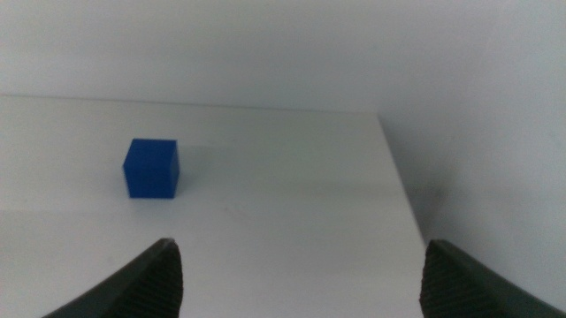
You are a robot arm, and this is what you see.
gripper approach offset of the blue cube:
32 cm
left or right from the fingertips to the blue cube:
Left
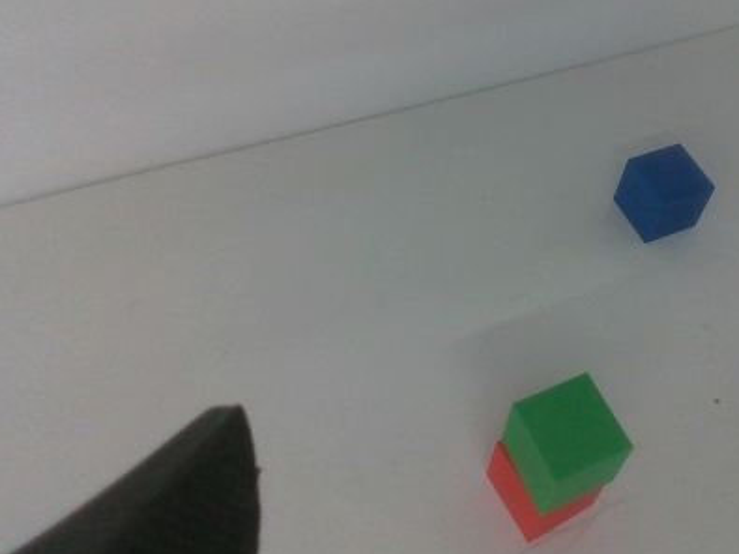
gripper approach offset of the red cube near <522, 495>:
32 cm
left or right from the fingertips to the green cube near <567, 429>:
Right
